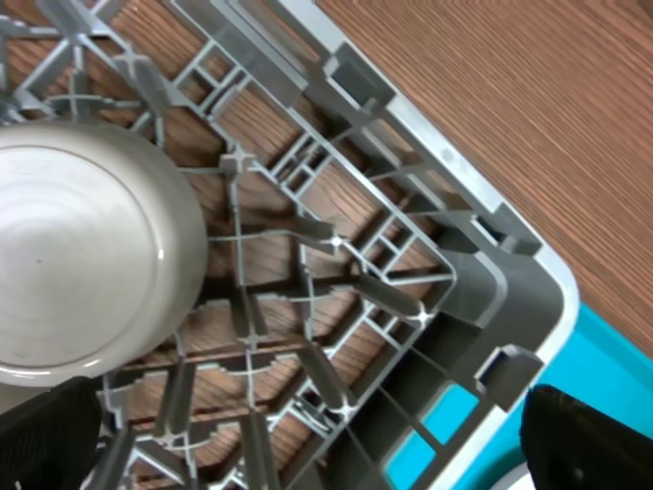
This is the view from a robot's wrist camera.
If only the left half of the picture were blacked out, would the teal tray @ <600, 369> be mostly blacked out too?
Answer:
no
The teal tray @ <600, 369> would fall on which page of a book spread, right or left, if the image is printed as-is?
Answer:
right
